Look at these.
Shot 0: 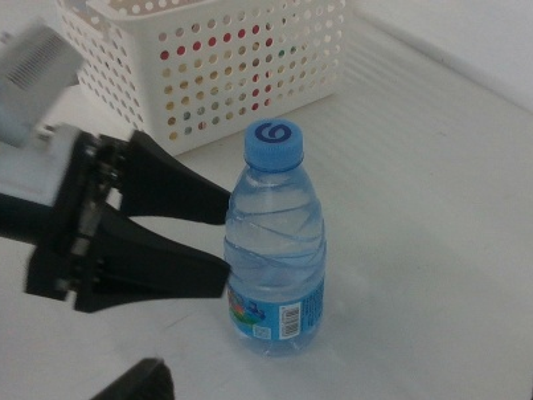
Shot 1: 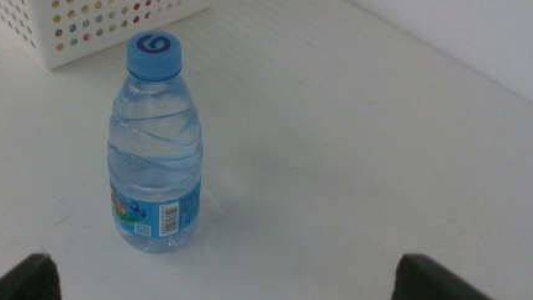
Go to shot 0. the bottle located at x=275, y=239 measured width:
2 inches.
